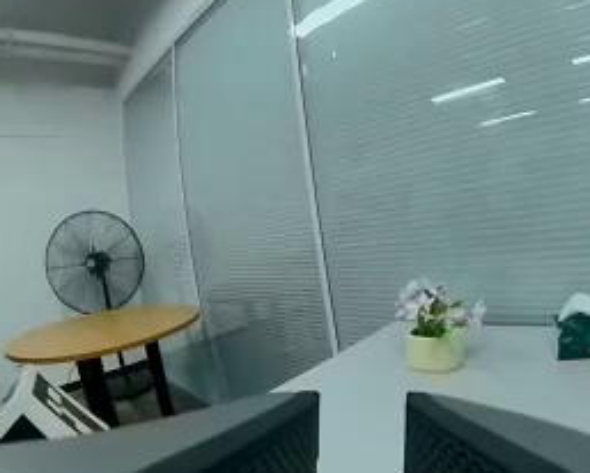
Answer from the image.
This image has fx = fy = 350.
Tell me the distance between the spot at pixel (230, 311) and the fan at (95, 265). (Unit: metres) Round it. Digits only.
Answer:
1.37
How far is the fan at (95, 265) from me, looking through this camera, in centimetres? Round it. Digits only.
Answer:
251
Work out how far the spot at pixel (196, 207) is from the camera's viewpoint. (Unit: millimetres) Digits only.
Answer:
1923
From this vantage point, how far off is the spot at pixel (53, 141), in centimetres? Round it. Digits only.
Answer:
253
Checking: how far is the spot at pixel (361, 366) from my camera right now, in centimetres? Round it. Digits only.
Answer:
76
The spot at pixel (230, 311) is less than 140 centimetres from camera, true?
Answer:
No
